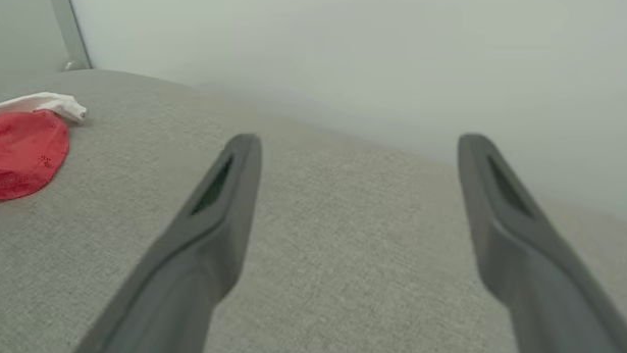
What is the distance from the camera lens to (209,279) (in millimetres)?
82

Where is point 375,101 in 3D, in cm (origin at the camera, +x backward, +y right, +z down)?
(-60.0, 7.6, -9.3)

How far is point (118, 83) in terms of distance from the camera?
587mm

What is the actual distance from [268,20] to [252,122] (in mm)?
219

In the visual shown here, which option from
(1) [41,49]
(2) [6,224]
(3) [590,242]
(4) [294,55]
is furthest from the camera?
(1) [41,49]

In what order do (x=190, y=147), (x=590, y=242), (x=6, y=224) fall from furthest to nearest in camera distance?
(x=190, y=147) > (x=6, y=224) > (x=590, y=242)

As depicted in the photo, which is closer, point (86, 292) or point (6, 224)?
point (86, 292)

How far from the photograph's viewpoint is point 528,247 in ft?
0.25

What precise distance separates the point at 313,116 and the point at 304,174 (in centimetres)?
30.0

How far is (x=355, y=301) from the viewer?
0.28 meters

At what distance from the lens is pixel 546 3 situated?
0.43 meters

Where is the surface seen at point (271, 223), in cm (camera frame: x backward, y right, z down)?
(-33.7, -2.7, 3.0)

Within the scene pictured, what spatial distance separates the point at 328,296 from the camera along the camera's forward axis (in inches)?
11.16

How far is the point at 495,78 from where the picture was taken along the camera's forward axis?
1.616 feet

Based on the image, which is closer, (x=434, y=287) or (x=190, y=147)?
(x=434, y=287)

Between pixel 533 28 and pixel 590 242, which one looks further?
pixel 533 28

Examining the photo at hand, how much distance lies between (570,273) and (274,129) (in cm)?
40.7

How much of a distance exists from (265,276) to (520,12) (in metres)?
0.34

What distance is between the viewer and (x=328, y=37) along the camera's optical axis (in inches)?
23.31

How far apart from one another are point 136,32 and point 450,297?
724mm

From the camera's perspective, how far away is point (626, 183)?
47.0 cm

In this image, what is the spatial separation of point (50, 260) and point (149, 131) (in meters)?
0.17

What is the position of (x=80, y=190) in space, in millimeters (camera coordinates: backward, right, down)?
(-383, -172, 9)
